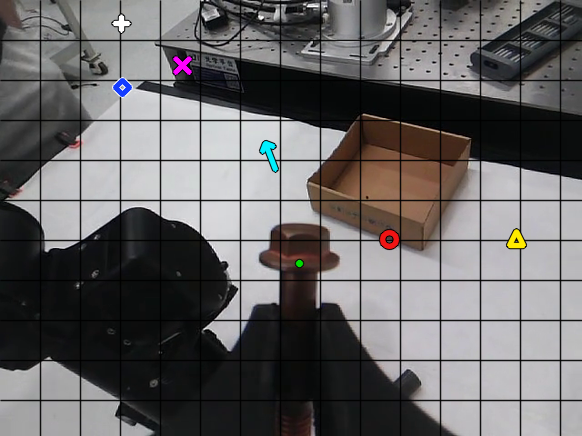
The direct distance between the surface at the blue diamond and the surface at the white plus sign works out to 0.72 m.
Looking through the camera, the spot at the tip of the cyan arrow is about 0.68 m away.
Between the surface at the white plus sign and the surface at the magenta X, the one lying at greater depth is the surface at the white plus sign.
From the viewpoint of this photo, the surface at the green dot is 0.10 m away.
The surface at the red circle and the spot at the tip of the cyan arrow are 0.26 m apart.
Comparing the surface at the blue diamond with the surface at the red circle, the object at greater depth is the surface at the blue diamond.
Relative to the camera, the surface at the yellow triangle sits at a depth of 0.50 m.
